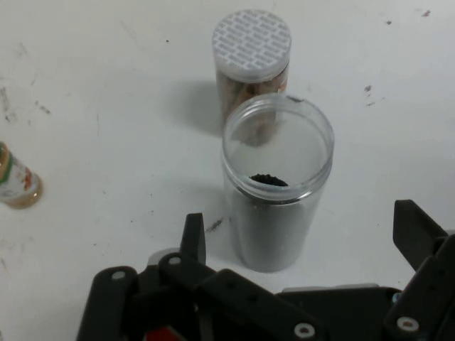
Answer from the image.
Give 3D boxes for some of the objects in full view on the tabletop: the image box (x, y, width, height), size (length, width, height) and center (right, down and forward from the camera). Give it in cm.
1. clear plastic jar: [223, 94, 111, 178], [5.7, 5.7, 18.1], [3.1, 2.6, 30.8] cm

